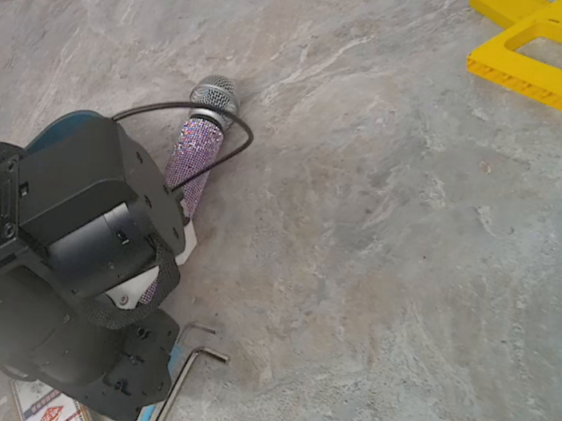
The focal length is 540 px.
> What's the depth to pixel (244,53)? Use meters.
0.598 m or so.
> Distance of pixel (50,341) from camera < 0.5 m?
Yes.
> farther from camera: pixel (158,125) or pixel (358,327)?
pixel (158,125)
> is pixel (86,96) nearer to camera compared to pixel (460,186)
No.
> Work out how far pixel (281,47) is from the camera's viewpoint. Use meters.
The depth is 0.586 m.
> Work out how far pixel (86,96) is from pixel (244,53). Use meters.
Close to 0.210 m.
